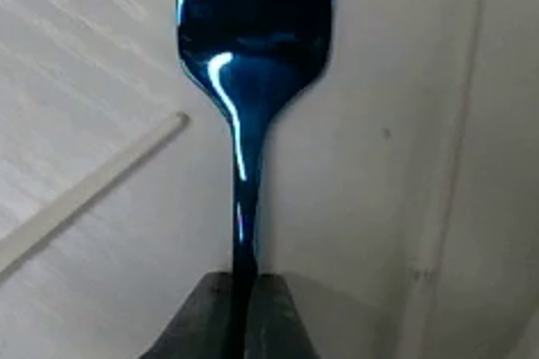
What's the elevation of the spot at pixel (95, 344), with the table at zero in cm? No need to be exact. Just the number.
0
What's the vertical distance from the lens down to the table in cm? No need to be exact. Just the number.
14
